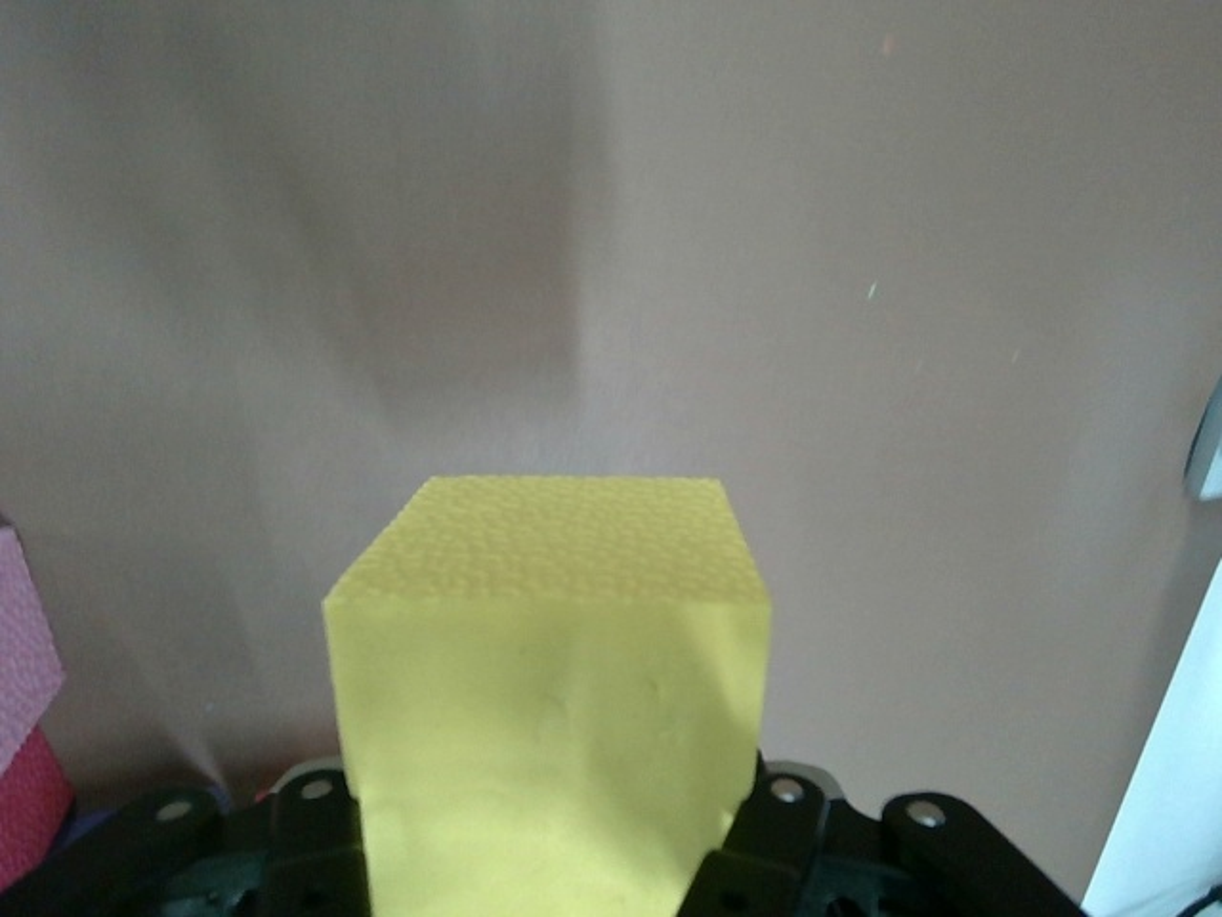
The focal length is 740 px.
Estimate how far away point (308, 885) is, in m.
0.086
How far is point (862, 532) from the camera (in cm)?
29.7
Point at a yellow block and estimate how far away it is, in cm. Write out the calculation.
Location: (548, 640)
Edge pixels: (337, 697), (762, 697)
Apparent size = 762 − 337 = 425 px
True size ≈ 6.0 cm
Depth = focal length × true size ÷ apparent size = 740 × 6.0 ÷ 425 = 10.4 cm
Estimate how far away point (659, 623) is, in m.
0.102
